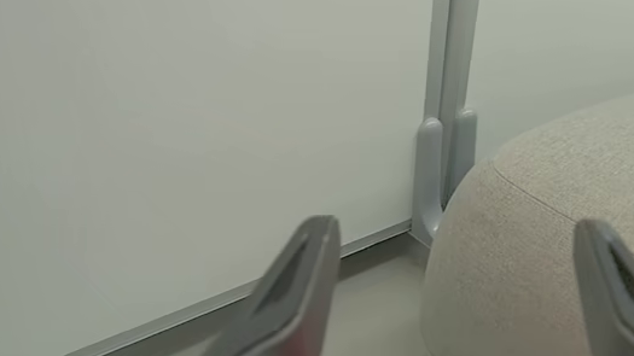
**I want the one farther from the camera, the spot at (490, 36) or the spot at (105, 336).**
The spot at (490, 36)

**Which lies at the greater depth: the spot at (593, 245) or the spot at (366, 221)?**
The spot at (366, 221)

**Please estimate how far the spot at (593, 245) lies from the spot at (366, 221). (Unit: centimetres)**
71.6 cm

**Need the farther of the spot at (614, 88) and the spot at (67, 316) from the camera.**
The spot at (614, 88)

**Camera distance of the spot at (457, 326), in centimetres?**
51.4 cm

